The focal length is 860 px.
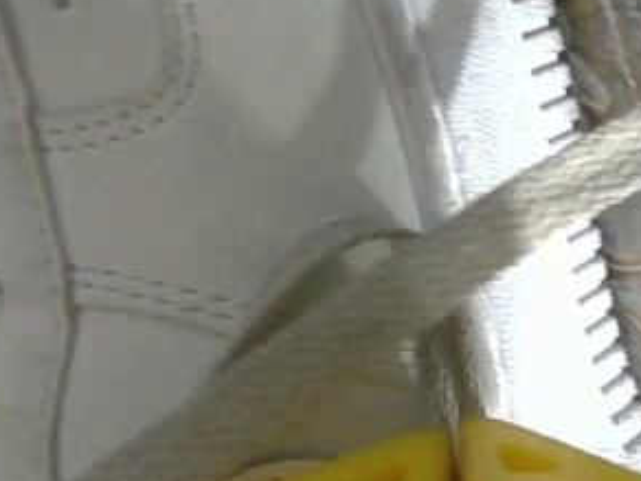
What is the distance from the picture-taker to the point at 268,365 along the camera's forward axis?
0.091 metres

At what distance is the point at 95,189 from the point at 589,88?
0.209ft

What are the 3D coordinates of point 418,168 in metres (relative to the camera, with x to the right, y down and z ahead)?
(0.011, -0.008, 0.098)

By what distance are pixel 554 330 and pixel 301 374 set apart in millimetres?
41

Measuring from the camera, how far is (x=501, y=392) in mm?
107

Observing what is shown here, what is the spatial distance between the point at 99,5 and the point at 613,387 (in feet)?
0.283

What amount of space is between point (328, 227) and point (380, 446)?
2.4 cm

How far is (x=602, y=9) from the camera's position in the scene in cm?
10.4

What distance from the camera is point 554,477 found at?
0.078 meters

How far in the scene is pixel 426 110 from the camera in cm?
9.8

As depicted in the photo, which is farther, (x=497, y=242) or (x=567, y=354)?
(x=567, y=354)

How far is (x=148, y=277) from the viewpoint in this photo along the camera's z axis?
9.9 centimetres

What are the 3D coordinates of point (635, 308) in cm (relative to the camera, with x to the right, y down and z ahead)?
(4.6, 1.0, 12.1)

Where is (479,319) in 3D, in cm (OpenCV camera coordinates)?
(1.9, 0.9, 10.3)

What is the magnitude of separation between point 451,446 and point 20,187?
0.182 feet

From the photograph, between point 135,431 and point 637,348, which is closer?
point 135,431

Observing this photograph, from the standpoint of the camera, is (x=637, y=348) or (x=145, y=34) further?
(x=637, y=348)

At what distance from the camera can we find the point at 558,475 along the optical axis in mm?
78

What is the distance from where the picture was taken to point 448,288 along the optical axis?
0.088 m

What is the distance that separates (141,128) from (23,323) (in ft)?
0.086

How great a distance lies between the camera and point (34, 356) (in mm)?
103
